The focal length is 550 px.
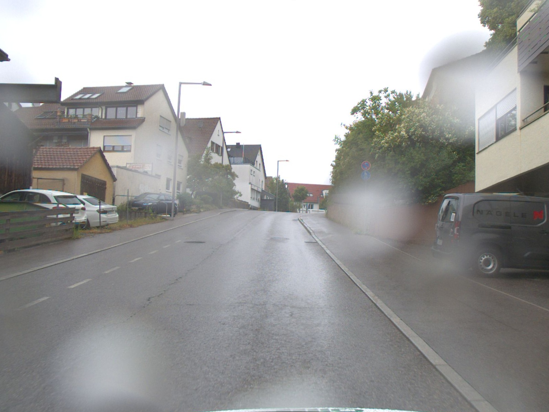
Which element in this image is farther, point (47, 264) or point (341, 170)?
point (341, 170)

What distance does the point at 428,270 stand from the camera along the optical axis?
41.8ft

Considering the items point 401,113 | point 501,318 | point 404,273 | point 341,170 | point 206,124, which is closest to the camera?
point 501,318

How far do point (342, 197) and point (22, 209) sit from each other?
2326 centimetres

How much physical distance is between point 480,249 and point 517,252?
2.76 ft

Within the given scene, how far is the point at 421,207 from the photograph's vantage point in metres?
24.8

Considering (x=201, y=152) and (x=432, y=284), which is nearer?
(x=432, y=284)

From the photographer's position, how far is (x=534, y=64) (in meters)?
16.3

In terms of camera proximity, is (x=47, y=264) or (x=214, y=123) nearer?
(x=47, y=264)

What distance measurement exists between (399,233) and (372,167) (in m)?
3.77

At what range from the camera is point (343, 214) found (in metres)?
35.1

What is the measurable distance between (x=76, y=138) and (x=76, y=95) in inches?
174

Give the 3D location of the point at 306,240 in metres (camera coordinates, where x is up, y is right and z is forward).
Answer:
(-1.30, 1.28, 21.94)

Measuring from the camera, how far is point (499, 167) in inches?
732

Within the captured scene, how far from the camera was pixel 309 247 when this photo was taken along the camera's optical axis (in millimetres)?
18706

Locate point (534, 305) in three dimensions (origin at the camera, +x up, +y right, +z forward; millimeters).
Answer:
(-1419, 3886, 8183)

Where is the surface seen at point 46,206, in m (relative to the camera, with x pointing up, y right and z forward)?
(-0.01, -7.27, 17.86)

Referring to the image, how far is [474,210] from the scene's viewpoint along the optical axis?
40.4 ft

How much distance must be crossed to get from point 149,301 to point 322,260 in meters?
7.13

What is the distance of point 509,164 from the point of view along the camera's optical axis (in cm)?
1764

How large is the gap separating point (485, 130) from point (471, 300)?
13500 mm

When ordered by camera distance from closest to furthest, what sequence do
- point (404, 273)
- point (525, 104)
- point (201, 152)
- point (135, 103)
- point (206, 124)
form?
point (404, 273)
point (525, 104)
point (135, 103)
point (201, 152)
point (206, 124)

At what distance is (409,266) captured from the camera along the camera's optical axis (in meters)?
13.0
